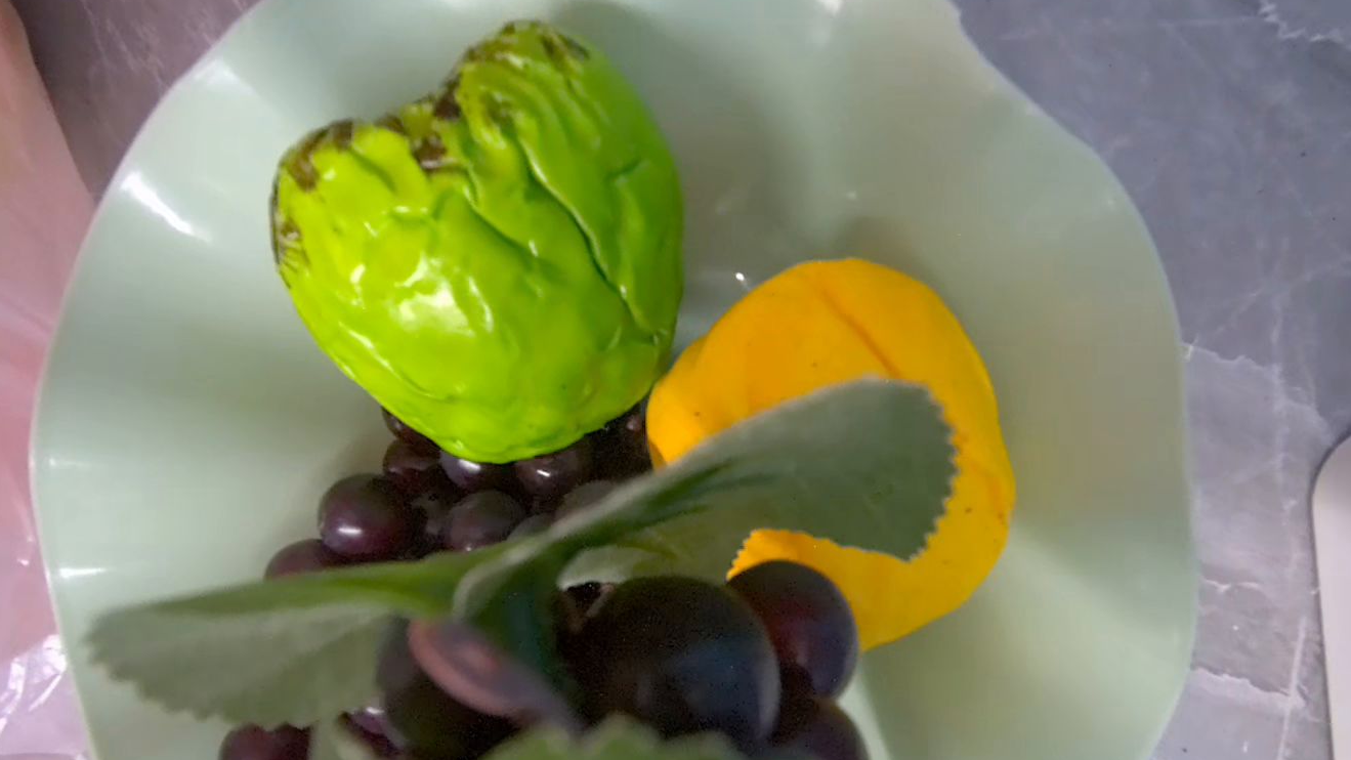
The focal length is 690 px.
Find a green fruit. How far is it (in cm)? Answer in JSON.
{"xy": [473, 249], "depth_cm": 10.6}
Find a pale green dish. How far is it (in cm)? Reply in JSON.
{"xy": [207, 397], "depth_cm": 14.4}
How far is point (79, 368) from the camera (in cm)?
13.0
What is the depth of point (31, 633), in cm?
20.4
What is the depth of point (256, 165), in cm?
13.8
